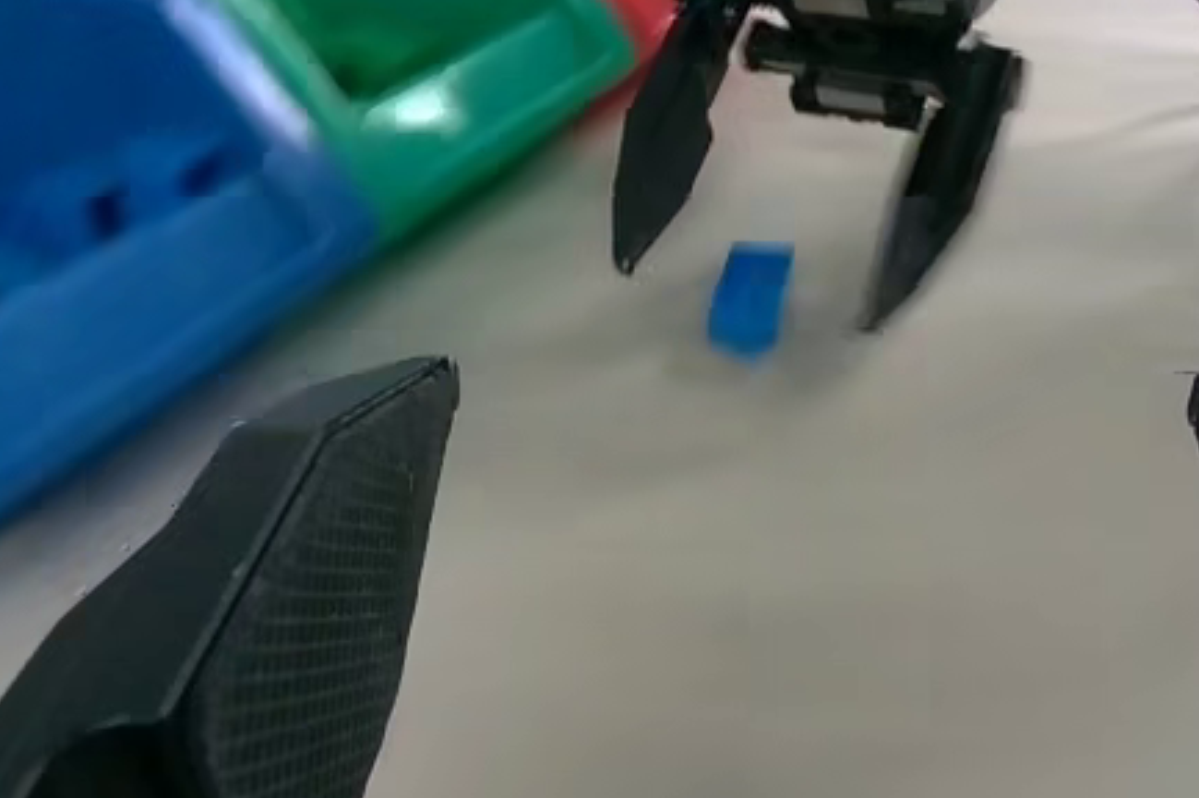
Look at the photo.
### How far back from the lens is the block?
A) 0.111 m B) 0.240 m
B)

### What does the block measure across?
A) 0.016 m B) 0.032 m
A)

